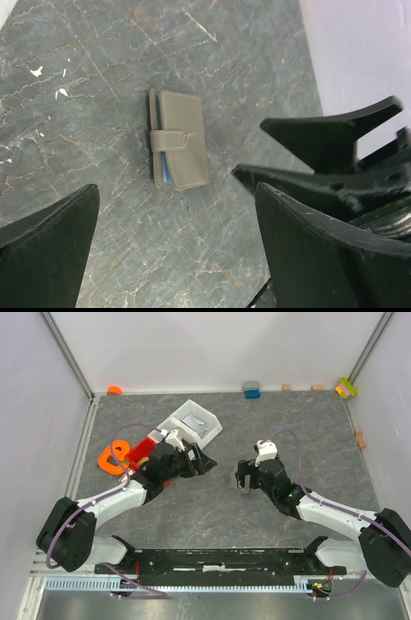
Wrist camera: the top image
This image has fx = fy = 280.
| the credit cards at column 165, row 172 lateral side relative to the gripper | Left |
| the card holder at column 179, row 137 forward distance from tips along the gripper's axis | 12.1 centimetres |
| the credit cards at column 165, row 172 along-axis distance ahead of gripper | 8.9 centimetres |
